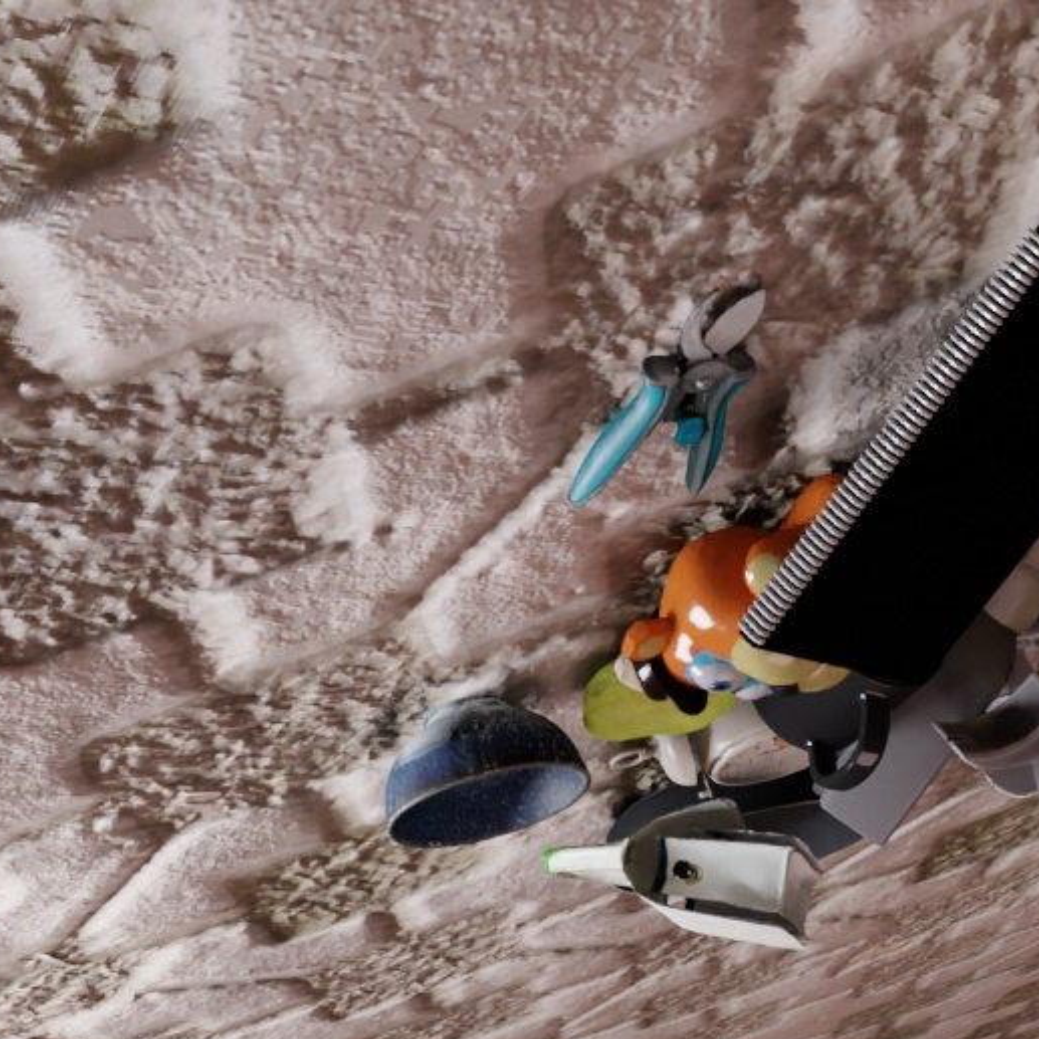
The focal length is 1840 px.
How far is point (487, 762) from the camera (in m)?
0.98
